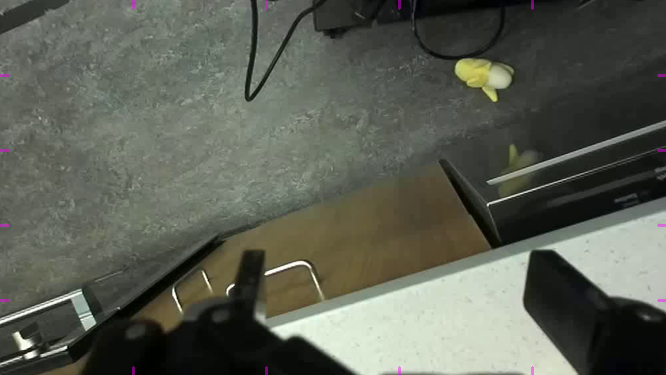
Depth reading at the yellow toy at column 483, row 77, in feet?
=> roughly 3.8 feet
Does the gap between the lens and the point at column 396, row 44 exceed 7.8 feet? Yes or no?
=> no
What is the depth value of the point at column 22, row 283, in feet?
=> roughly 4.7 feet
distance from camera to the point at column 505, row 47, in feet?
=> roughly 3.8 feet
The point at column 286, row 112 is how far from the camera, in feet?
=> roughly 4.1 feet
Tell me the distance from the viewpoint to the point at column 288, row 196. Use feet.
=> roughly 4.2 feet
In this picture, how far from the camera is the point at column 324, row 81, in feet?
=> roughly 4.0 feet
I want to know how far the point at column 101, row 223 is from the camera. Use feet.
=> roughly 4.5 feet
